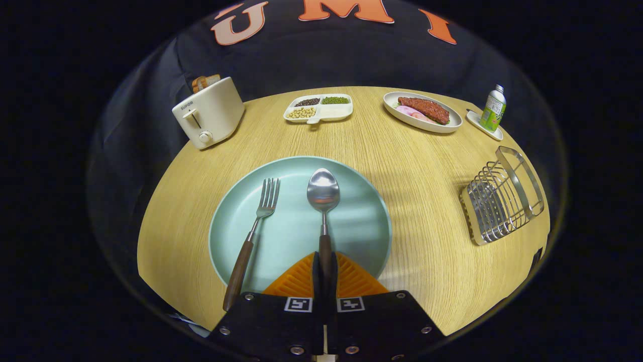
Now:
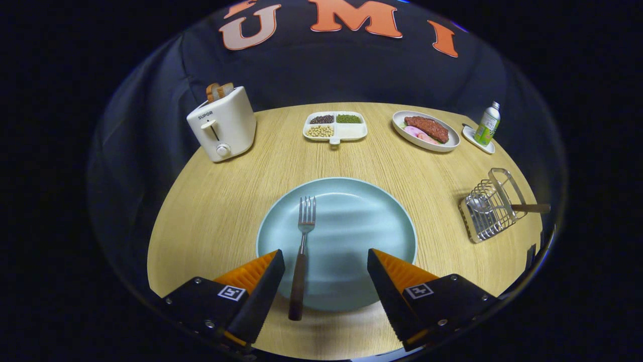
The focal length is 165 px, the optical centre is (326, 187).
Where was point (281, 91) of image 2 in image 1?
[273, 79]
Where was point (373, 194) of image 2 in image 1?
[345, 175]
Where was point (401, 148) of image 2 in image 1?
[391, 128]
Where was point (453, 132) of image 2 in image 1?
[454, 114]
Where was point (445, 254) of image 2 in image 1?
[437, 258]
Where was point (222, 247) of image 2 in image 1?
[191, 231]
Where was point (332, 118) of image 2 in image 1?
[318, 101]
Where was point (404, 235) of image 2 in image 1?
[377, 225]
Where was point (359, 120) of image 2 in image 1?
[346, 101]
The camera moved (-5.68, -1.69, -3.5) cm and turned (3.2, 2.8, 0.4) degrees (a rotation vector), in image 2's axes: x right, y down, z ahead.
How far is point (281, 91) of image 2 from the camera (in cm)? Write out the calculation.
Match in image 1: (273, 79)
Lens distortion: too large to triangulate
Estimated depth ≈ 57.0 cm
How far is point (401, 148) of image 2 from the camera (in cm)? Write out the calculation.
Match in image 1: (391, 128)
Lens distortion: too large to triangulate
Estimated depth ≈ 33.3 cm
